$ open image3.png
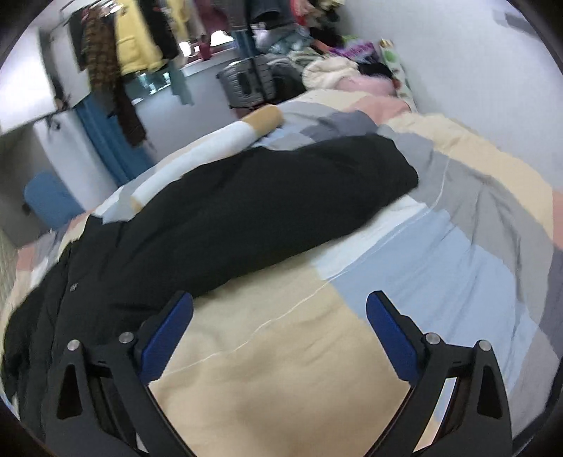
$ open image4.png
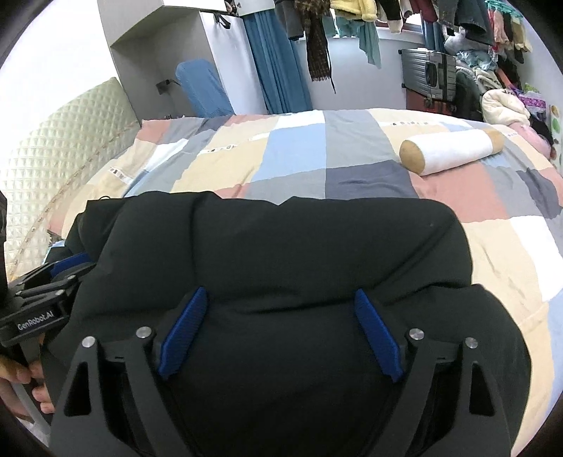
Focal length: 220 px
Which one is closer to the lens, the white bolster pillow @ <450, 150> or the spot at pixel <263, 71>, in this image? white bolster pillow @ <450, 150>
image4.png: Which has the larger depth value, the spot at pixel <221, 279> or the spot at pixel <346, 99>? spot at pixel <346, 99>
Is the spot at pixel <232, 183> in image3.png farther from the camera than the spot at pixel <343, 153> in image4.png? No
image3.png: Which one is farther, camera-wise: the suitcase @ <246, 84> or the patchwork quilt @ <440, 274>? suitcase
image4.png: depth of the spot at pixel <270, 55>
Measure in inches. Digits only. 57.7
